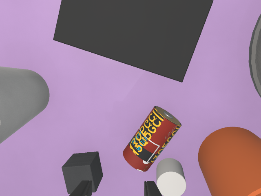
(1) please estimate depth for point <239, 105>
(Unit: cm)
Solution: 20.7 cm.
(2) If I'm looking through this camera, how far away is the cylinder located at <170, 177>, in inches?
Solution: That's 7.9 in.
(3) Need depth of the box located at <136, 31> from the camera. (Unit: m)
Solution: About 0.168 m from the camera.
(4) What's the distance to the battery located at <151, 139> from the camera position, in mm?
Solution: Estimated at 191 mm.
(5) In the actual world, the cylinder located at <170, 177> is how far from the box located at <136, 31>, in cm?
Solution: It's about 14.5 cm.
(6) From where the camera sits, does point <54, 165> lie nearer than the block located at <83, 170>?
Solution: no
